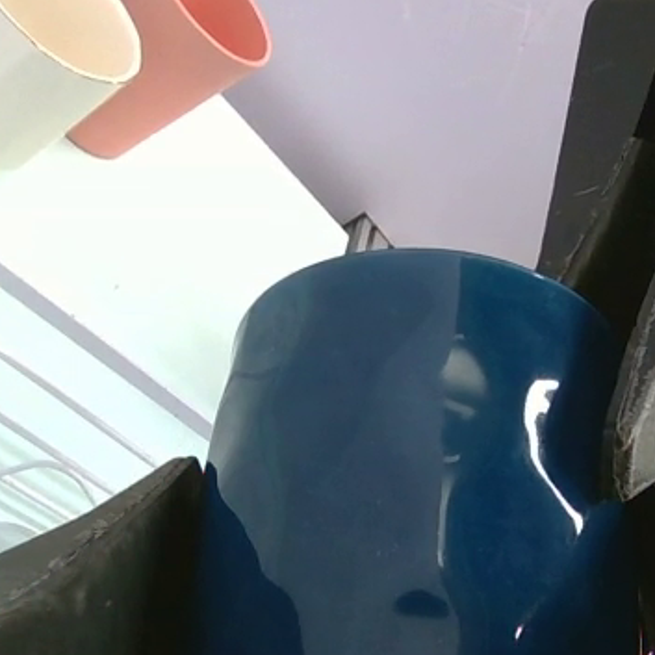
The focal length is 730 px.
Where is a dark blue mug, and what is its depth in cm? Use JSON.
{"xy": [414, 598], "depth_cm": 10.3}
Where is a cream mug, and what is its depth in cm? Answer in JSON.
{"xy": [15, 43], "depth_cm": 30.4}
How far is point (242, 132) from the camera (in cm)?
62.8
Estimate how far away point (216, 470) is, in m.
0.127
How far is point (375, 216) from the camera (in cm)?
76.1
